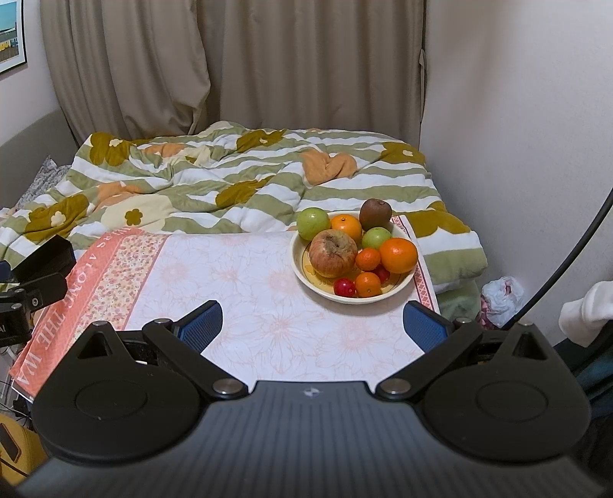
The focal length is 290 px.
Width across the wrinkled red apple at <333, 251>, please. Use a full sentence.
The estimated width of the wrinkled red apple at <333, 251> is 7.1cm.

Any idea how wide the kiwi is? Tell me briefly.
The true width of the kiwi is 5.6cm.

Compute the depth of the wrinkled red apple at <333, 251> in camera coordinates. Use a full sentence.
The estimated depth of the wrinkled red apple at <333, 251> from the camera is 39.7cm.

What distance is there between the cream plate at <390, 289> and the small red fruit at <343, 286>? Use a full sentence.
Measured in 3D, the distance from the cream plate at <390, 289> to the small red fruit at <343, 286> is 7.6cm.

